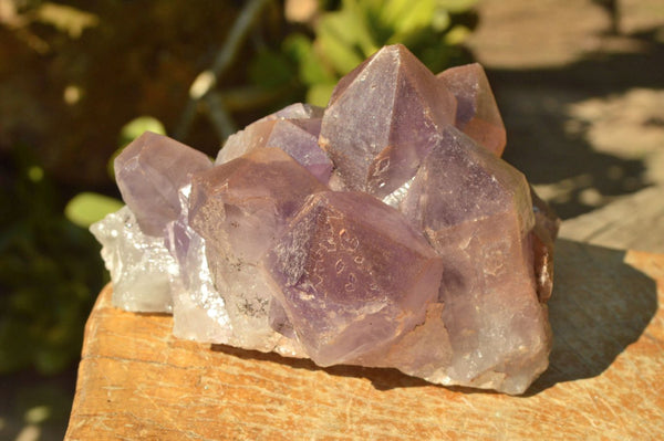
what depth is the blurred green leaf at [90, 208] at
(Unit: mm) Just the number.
485

